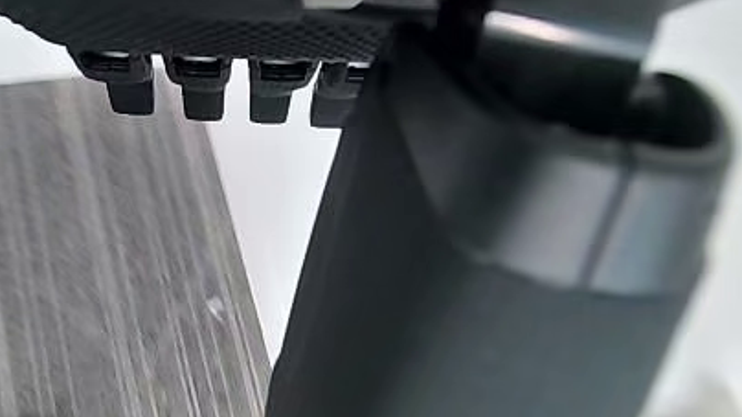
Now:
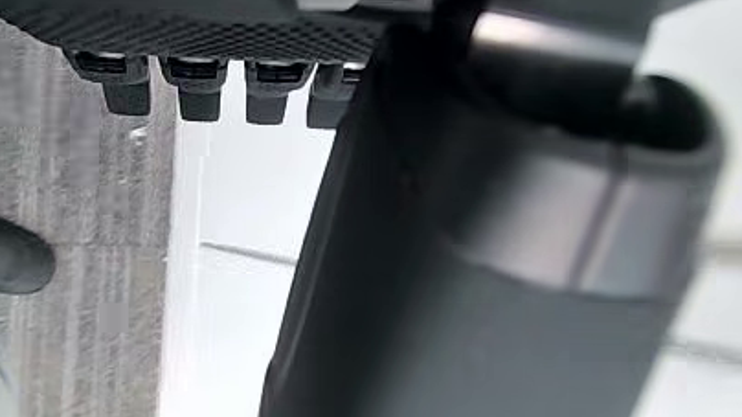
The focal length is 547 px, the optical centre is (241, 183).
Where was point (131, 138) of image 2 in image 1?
[210, 314]
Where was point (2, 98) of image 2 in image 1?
[84, 318]
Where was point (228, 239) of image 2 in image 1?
hidden
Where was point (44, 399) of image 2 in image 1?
out of view
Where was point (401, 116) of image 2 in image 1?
on the gripper
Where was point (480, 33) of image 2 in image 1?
moved
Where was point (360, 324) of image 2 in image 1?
on the gripper
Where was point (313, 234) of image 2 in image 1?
on the gripper
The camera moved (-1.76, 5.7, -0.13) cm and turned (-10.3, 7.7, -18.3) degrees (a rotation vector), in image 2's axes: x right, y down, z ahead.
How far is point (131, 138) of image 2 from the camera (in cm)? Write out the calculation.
Match in image 1: (210, 314)
Lens distortion: small
With the camera's turn undone = (210, 314) rotated by (10.3, -7.7, 18.3) degrees = (114, 189)
Parallax in y = 189 - 138 = 51 px
Pixels from centre = 189 - 183 = 6 px
Depth = (focal length * move down - pixels from centre * move ahead) / parallax = (547 * 5.7 - 6 * (-0.13)) / 51 = (3117.9 - (-0.78)) / 51 = 3118.68 / 51 = 61.2 cm
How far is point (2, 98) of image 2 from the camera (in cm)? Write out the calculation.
Match in image 1: (84, 318)
Lens distortion: small
With the camera's turn undone = (84, 318) rotated by (10.3, -7.7, 18.3) degrees = (-15, 154)
Parallax in y = 154 - 98 = 56 px
Pixels from centre = 154 - 183 = -29 px
Depth = (focal length * move down - pixels from centre * move ahead) / parallax = (547 * 5.7 - (-29) * (-0.13)) / 56 = (3117.9 - 3.77) / 56 = 3114.13 / 56 = 55.6 cm
